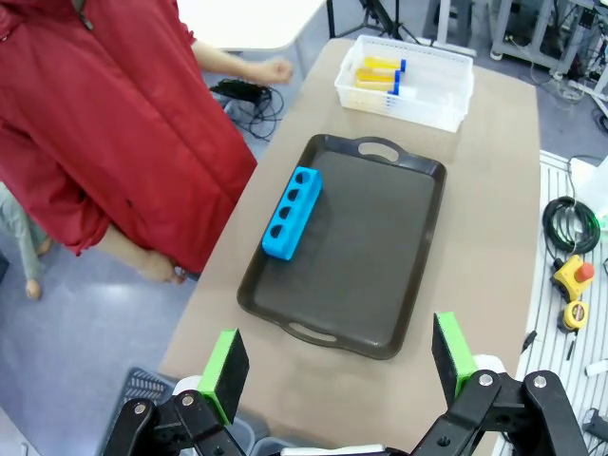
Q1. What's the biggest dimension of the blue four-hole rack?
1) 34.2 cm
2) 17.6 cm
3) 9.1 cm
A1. 2

